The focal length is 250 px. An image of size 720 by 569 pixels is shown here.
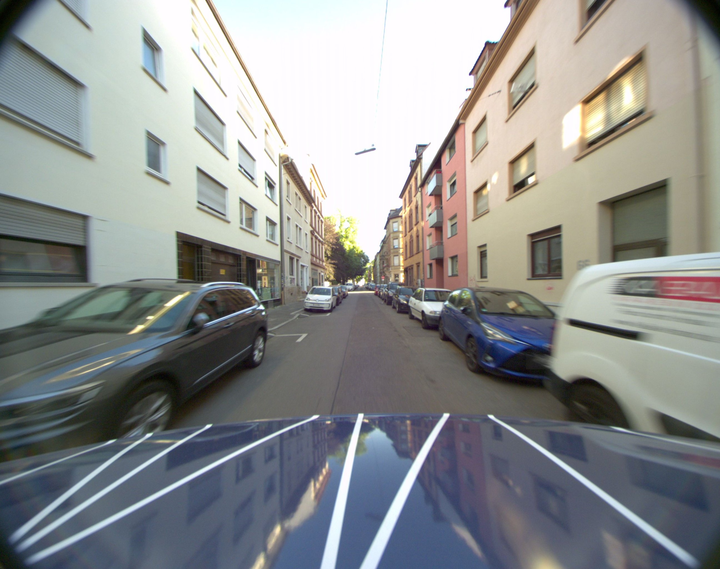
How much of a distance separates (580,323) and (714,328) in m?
0.90

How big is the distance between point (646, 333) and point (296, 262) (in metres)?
21.8

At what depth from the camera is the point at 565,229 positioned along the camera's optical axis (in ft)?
25.0

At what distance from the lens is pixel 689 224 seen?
4.74m

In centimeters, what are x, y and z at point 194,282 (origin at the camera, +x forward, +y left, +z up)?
(892, 591, 15)

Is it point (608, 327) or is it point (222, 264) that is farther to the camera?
point (222, 264)

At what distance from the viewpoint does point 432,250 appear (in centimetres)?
2049

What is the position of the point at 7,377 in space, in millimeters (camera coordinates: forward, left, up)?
(1973, 2765, -705)

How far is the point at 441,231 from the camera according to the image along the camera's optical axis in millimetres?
21216

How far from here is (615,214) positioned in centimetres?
648

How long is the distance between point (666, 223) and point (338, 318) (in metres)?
10.9

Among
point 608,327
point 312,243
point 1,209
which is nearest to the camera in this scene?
point 608,327

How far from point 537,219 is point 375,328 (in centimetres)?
685

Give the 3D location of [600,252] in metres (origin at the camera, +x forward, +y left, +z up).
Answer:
(6.54, -6.19, 0.90)

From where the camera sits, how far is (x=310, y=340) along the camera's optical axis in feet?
25.8

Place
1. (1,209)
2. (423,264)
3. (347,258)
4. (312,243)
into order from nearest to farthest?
(1,209), (423,264), (312,243), (347,258)

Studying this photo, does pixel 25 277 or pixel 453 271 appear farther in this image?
pixel 453 271

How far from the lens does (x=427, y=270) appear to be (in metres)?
24.6

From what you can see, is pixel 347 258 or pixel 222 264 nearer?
pixel 222 264

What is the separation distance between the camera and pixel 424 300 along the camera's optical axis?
30.7 feet

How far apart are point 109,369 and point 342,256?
54.0 m

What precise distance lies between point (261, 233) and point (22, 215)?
33.6 feet

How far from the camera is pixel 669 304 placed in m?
1.78
